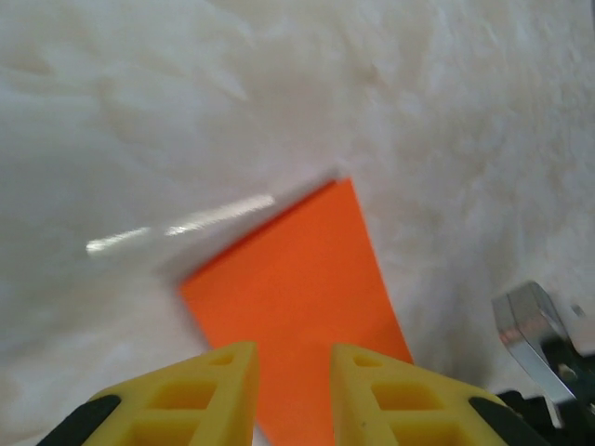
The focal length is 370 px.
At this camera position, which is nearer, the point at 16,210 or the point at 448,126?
the point at 16,210

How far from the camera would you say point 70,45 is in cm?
11.8

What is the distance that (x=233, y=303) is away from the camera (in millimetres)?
148

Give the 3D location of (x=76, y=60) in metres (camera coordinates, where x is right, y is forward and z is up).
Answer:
(-0.070, 0.119, 0.054)

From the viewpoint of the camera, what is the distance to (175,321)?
136 mm

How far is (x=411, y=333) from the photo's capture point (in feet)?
0.70

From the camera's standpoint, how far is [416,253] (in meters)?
0.22

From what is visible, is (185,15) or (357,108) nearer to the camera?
(185,15)

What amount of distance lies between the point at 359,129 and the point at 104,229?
0.13 m

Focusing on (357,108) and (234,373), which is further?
(357,108)

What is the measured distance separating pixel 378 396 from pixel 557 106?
0.39 m

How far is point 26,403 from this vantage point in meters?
0.11

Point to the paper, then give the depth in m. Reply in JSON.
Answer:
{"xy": [297, 288], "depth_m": 0.166}

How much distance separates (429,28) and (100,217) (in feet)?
0.72

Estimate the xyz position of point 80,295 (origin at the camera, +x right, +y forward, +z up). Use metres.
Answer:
(-0.069, 0.118, -0.022)

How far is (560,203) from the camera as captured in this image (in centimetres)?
34.0

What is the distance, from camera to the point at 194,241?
140 mm

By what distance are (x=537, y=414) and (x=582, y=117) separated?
339 millimetres
